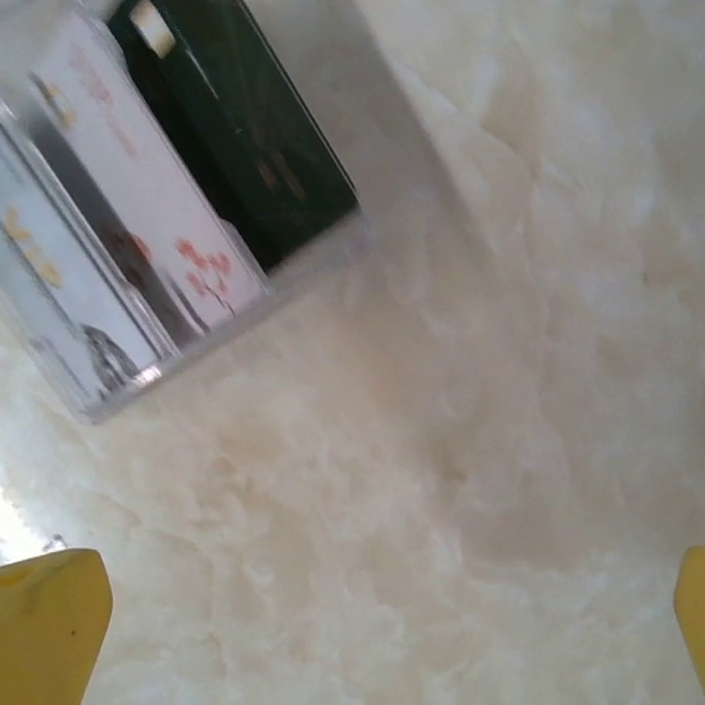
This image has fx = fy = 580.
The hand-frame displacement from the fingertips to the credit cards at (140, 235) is 0.075 m left, 0.031 m up and 0.102 m forward.
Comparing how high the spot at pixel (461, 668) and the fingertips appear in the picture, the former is lower.
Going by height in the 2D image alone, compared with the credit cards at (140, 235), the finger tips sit lower.
